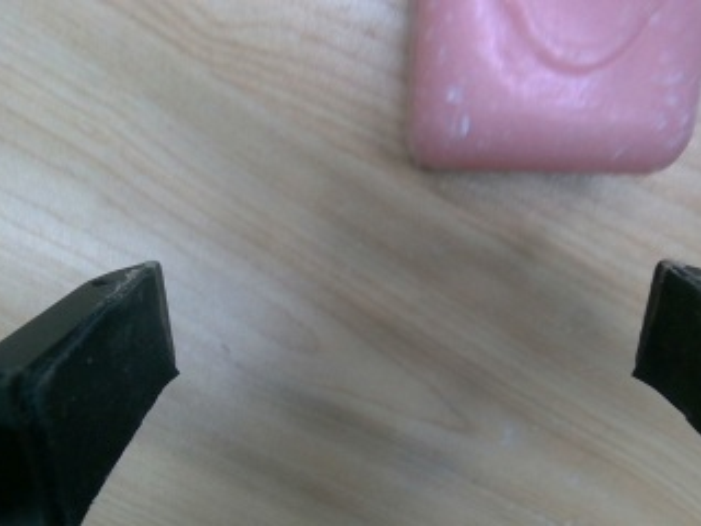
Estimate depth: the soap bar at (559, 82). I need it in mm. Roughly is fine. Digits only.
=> 79
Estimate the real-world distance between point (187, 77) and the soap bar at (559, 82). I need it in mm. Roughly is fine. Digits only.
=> 80
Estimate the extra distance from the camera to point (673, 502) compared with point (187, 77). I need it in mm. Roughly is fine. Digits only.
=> 20
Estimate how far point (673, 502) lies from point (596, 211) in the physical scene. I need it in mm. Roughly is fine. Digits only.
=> 90
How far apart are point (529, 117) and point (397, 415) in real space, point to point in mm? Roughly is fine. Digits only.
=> 84
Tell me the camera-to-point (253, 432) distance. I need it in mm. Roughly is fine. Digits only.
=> 133
